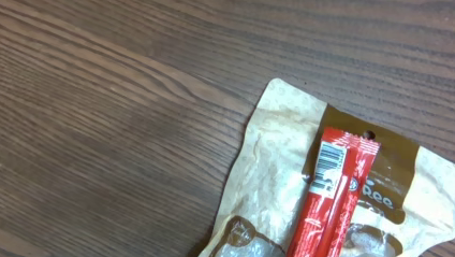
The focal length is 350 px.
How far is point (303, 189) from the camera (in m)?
0.224
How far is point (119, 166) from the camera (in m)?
0.260
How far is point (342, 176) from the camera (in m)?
0.213
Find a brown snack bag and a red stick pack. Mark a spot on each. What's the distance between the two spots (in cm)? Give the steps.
Brown snack bag: at (408, 217), depth ≈ 22.4 cm
Red stick pack: at (348, 152), depth ≈ 21.4 cm
Offset in the image plane ≈ 6.1 cm
Depth offset = 22.4 - 21.4 = 1.0 cm
Distance = √(offset in the image plane² + depth offset²) = √(6.1² + 1.0²) = 6.2 cm
